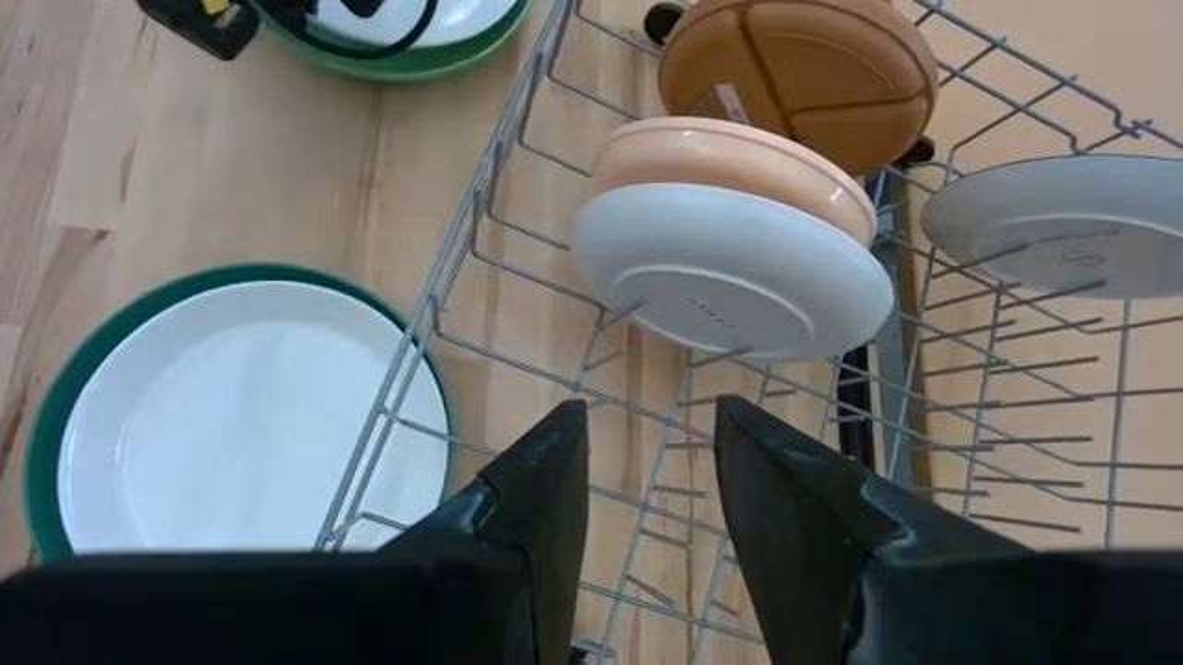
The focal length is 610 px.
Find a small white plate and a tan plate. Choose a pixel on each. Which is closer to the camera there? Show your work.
Small white plate: at (363, 28), depth ~ 47.7 cm
Tan plate: at (695, 150), depth ~ 32.1 cm
Depths: 32.1 < 47.7
Closer to the camera: tan plate
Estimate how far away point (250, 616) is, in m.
0.036
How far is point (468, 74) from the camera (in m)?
0.514
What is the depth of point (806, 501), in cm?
7.0
